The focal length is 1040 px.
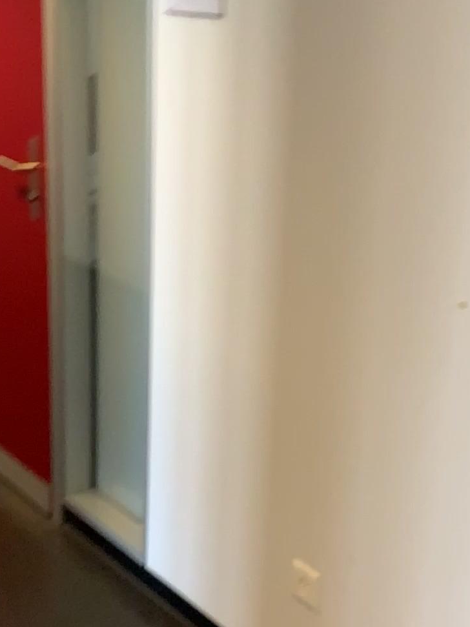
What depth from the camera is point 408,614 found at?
6.52 ft

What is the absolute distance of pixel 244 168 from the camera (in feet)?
7.30

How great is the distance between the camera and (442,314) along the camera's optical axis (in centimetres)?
180

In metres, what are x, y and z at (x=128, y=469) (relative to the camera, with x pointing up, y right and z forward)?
(-0.46, -0.31, 3.06)

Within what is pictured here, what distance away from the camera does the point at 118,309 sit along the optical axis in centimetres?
293

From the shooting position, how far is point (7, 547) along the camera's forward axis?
2.94m

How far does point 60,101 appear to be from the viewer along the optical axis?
283cm

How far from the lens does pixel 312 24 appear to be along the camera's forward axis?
1.99 meters

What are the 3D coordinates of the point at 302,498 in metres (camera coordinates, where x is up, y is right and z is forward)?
(-0.40, 0.15, 2.22)

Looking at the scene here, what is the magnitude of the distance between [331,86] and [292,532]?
37.8 inches

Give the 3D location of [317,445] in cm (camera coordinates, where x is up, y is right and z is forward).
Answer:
(-27, 17, 215)

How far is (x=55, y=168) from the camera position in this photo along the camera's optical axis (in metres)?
2.89

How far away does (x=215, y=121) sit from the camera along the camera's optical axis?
2.29 m
